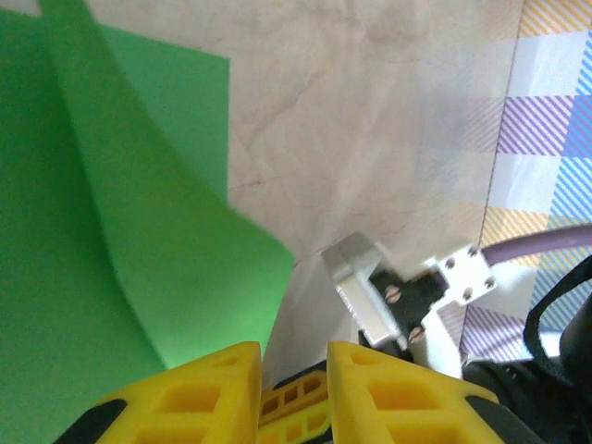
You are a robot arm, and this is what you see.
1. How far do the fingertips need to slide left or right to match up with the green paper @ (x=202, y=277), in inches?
1.4 to the left
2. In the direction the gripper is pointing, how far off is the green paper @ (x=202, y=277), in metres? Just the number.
0.054
